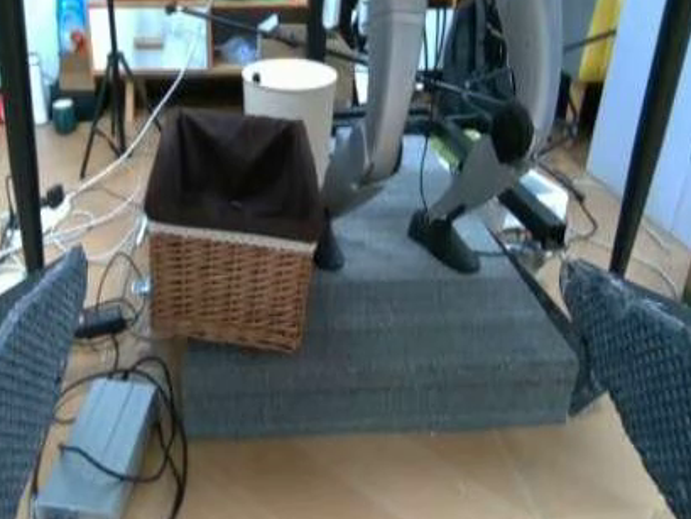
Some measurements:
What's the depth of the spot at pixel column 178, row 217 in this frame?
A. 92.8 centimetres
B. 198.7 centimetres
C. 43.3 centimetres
A. 92.8 centimetres
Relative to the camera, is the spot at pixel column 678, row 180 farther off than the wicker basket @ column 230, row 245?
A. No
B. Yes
B. Yes
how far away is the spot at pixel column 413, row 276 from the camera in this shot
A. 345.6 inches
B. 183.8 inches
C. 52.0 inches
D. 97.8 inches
C. 52.0 inches
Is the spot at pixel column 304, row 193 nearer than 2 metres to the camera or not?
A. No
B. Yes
B. Yes
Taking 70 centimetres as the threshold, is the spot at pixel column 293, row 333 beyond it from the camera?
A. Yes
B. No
A. Yes
